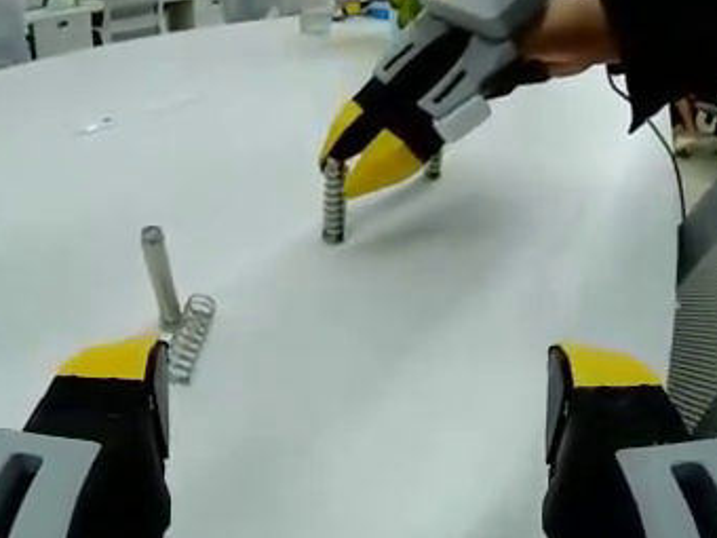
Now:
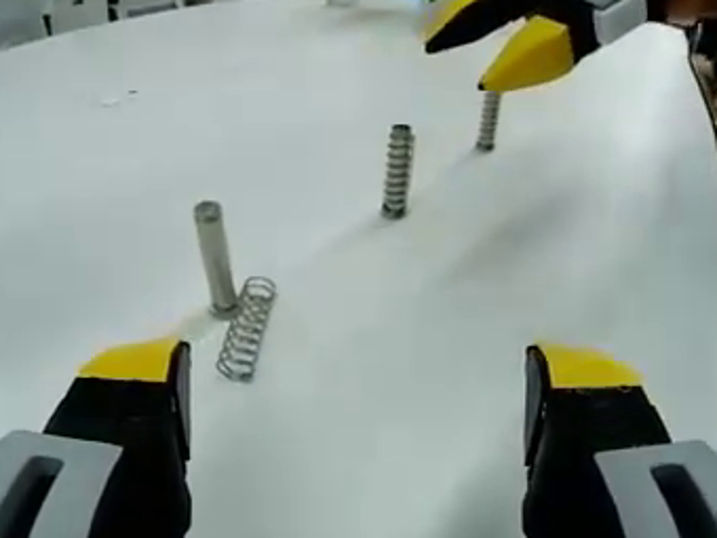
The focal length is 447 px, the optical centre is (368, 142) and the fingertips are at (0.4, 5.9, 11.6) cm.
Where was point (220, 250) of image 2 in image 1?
[164, 269]
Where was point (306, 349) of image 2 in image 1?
[245, 358]
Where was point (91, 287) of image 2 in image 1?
[61, 299]
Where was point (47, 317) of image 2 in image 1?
[24, 325]
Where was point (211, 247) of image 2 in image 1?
[156, 267]
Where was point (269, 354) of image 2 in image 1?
[206, 362]
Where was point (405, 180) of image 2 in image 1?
[343, 208]
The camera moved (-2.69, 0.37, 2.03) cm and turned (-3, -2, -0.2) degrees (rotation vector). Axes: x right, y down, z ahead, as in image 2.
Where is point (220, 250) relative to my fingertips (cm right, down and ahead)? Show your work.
Same point in image 1: (164, 269)
Lens distortion: too large to triangulate
Estimated depth ≈ 17.6 cm
Right of the camera ≈ -6.2 cm
Down from the camera ≈ 4.5 cm
Offset = (right, down, depth) − fingertips = (-6.2, 4.5, 17.6) − (0.4, 5.9, 11.6) = (-6.6, -1.4, 6.0) cm
Between the fingers? no
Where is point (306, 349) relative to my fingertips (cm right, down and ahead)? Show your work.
Same point in image 1: (245, 358)
Lens distortion: too large to triangulate
Estimated depth ≈ 17.8 cm
Right of the camera ≈ -2.7 cm
Down from the camera ≈ 9.0 cm
Offset = (right, down, depth) − fingertips = (-2.7, 9.0, 17.8) − (0.4, 5.9, 11.6) = (-3.1, 3.1, 6.2) cm
Between the fingers? no
